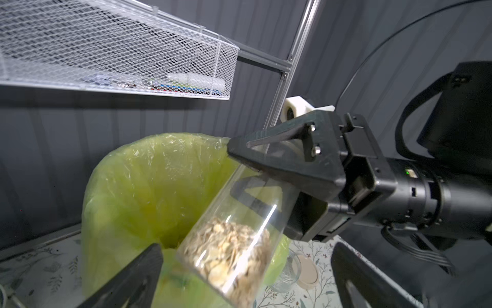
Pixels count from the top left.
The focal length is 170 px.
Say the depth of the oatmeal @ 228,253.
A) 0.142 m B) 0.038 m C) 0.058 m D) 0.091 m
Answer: D) 0.091 m
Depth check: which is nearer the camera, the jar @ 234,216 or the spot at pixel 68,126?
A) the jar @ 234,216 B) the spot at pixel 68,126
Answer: A) the jar @ 234,216
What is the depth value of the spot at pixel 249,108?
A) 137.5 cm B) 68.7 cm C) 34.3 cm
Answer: B) 68.7 cm
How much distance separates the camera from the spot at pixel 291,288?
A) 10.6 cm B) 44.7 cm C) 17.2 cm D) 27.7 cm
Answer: B) 44.7 cm
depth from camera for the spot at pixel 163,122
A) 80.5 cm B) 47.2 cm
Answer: B) 47.2 cm
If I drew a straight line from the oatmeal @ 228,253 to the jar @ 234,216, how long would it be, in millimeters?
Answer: 19 mm.
